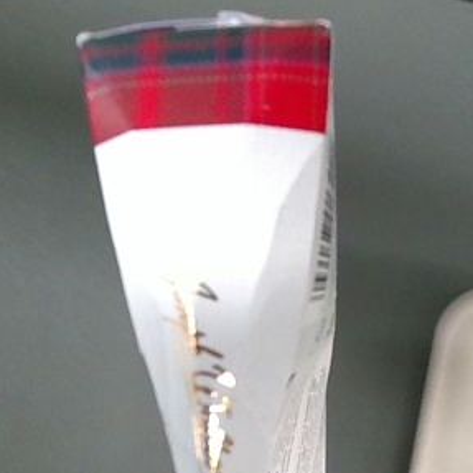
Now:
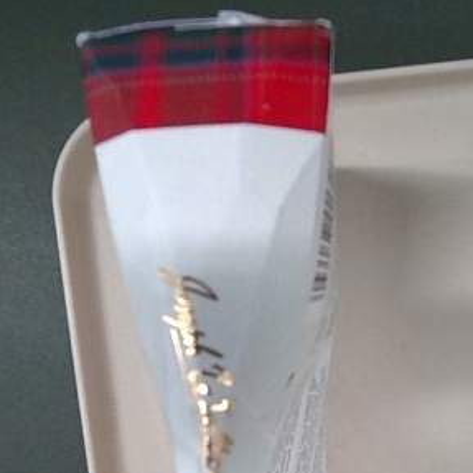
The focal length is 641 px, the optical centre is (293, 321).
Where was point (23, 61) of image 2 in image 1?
[427, 241]
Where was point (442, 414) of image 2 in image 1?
out of view
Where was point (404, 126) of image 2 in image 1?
out of view
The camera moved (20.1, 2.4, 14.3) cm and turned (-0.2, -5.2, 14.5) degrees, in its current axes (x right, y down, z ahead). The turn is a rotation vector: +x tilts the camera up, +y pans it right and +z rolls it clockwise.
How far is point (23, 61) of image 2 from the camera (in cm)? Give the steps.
Match in image 1: (427, 241)
Lens distortion: small
Corrected for the turn = (427, 241) rotated by (0.2, 5.2, -14.5) degrees = (463, 198)
Disparity in x = 463 - 23 = 440 px
Pixels from centre = 463 - 293 = 170 px
Depth = (focal length · move right - pixels from centre · move ahead) / disparity = (641 · 20.1 - 170 · 14.3) / 440 = (12884.1 - 2431) / 440 = 10453.1 / 440 = 23.8 cm
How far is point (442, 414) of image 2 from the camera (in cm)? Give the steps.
Match in image 1: out of view, so can't triangulate
Estimated depth ≈ 24.0 cm
